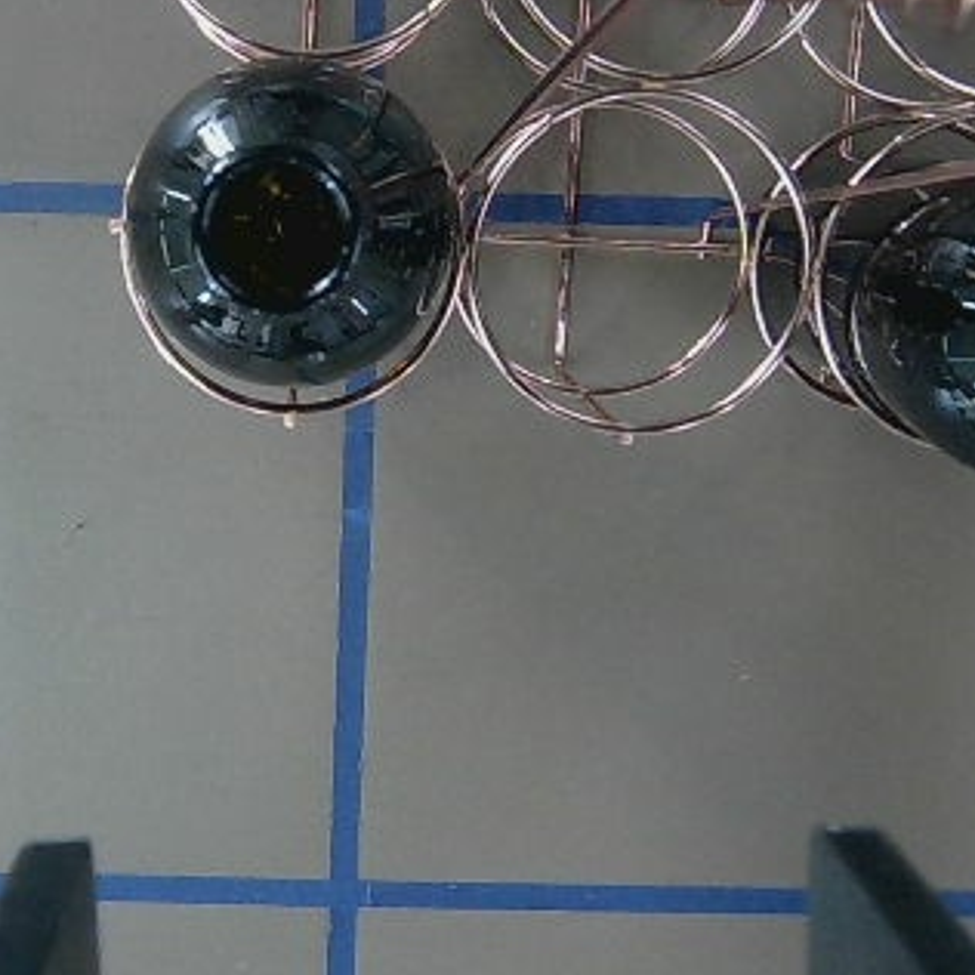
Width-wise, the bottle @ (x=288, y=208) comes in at 2.8 inches.
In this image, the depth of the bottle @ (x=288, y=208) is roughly 8.3 inches.
